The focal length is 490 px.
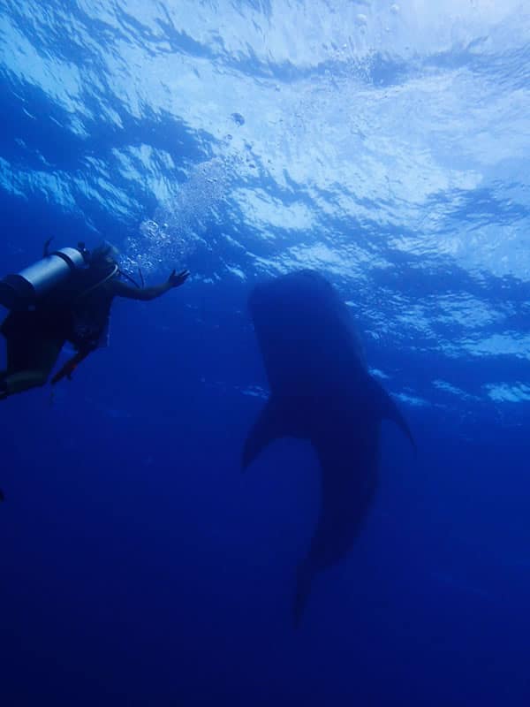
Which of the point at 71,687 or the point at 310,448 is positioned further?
the point at 71,687

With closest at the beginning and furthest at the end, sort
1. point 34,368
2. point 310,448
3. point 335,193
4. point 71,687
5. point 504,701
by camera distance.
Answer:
point 34,368 < point 335,193 < point 310,448 < point 71,687 < point 504,701

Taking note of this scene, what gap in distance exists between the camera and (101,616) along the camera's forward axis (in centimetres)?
5166

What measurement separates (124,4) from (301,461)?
81.3 ft

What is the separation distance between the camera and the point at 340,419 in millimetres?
9570

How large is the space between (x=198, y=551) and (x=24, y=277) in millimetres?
55814

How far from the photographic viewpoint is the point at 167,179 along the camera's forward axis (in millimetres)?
14852

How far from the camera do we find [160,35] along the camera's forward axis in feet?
37.1

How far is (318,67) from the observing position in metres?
10.7

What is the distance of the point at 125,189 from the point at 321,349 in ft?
33.0

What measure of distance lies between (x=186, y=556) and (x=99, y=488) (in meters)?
14.5

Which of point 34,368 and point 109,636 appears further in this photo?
point 109,636

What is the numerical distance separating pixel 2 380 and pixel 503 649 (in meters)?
62.3

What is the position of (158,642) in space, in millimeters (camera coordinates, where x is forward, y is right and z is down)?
(52625, -11394, 30966)

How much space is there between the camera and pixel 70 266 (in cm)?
464

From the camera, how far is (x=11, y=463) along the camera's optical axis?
51.7 m

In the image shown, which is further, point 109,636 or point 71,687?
point 109,636

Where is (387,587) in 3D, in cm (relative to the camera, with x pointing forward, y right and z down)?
(4925, 1226, 2341)

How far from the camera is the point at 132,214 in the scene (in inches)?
656

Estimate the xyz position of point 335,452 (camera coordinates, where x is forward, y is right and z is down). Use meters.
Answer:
(9.59, 1.37, 1.94)

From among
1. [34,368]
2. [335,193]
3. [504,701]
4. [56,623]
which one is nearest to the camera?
[34,368]

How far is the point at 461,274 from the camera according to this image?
14602 millimetres

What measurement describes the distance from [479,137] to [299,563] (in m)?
10.1
